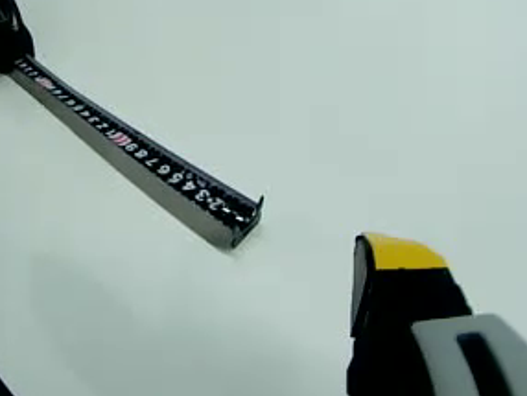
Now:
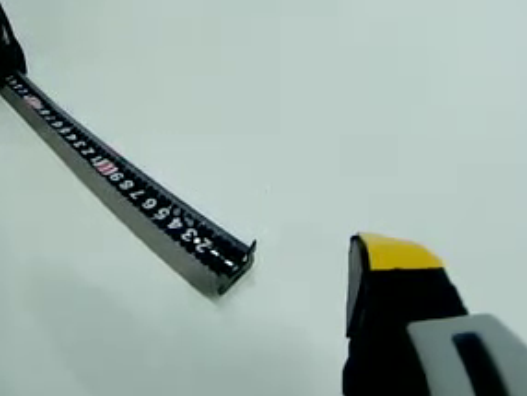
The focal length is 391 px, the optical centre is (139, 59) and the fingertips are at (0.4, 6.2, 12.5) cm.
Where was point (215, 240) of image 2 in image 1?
[226, 198]
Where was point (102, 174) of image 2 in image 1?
[117, 145]
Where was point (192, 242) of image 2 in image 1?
[205, 201]
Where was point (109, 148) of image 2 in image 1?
[122, 122]
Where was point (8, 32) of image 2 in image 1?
[17, 17]
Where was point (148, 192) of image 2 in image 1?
[162, 160]
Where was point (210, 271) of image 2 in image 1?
[224, 225]
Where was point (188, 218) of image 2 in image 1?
[200, 180]
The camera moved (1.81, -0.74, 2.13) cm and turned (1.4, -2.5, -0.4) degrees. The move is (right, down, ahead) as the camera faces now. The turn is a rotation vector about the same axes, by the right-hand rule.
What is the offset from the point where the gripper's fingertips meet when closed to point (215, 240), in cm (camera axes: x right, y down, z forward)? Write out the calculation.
In image 1: (226, 198)
Lens distortion: significant, but it mostly cancels in the depth
Corrected for the turn = (226, 198) rotated by (-1.4, 2.5, 0.4) degrees = (244, 211)
Parallax in x = 244 − 215 = 29 px
Pixels from centre = 244 − 139 = 105 px
Depth = (focal length × move right − pixels from centre × move ahead) / parallax = (391 × 1.81 − 105 × 2.13) / 29 = (707.71 − 223.65) / 29 = 484.06 / 29 = 16.7 cm
Right of the camera ≈ 3.6 cm
Down from the camera ≈ 8.5 cm
From the fingertips = (right, down, depth) − fingertips = (3.6, 8.5, 16.7) − (0.4, 6.2, 12.5) = (3.2, 2.3, 4.2) cm
Would the fingertips close on that exact spot? no
